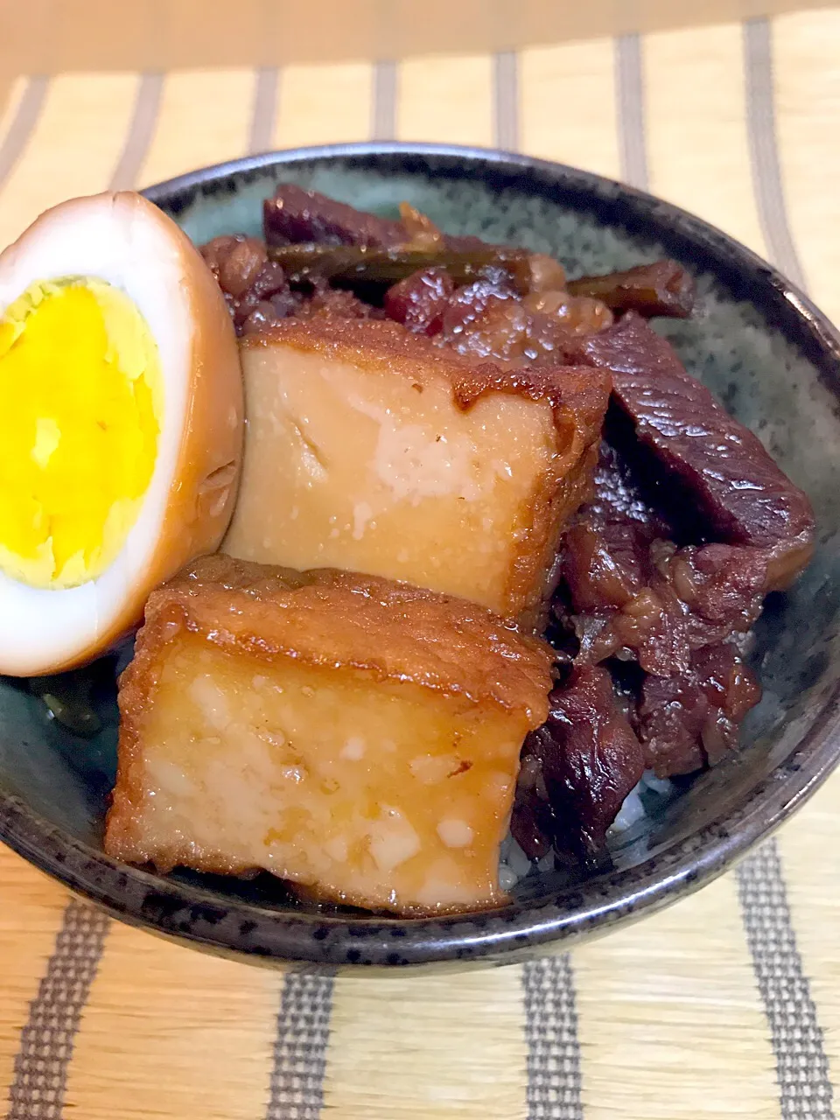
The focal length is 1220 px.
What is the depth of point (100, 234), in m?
0.164
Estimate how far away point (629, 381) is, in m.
0.166
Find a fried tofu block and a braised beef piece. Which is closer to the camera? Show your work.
Fried tofu block: pixel (324, 736), depth ≈ 13.8 cm
Braised beef piece: pixel (706, 448), depth ≈ 16.4 cm
Depths: 13.8 < 16.4
Closer to the camera: fried tofu block
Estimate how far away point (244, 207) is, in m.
0.204
